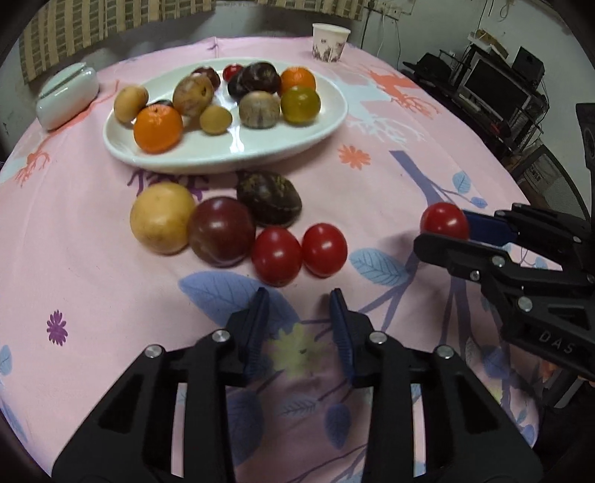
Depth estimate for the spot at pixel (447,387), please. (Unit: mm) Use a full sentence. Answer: The distance between the lens and the spot at pixel (447,387) is 46 mm.
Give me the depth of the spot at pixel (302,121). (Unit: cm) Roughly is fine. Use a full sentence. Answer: In this image, the depth of the spot at pixel (302,121) is roughly 20 cm.
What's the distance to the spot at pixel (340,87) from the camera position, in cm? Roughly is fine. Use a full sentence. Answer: The distance between the lens and the spot at pixel (340,87) is 29 cm.
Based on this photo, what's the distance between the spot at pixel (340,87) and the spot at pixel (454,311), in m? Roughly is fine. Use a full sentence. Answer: The spot at pixel (340,87) and the spot at pixel (454,311) are 0.33 m apart.
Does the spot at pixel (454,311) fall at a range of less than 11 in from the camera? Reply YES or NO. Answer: YES.
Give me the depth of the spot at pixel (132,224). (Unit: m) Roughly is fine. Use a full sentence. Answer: From where the picture was taken, the spot at pixel (132,224) is about 0.11 m away.
